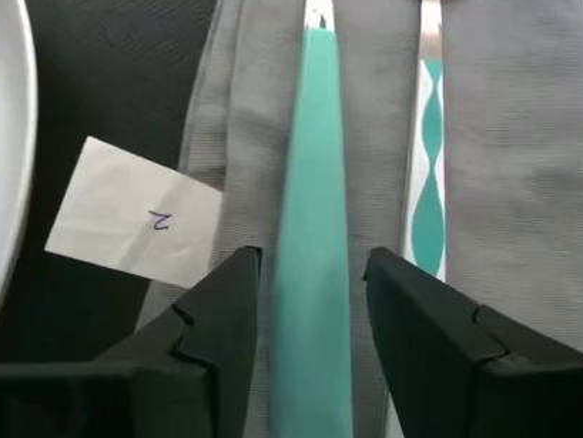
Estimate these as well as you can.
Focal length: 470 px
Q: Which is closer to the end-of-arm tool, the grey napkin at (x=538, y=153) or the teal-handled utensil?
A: The teal-handled utensil is the closer one.
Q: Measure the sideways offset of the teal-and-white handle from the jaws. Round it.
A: Best guess: 1 inch to the right.
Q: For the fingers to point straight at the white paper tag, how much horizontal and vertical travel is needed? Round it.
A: Translate 2 inches to the left and 1 inch up.
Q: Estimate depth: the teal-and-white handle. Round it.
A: Its depth is about 5 inches.
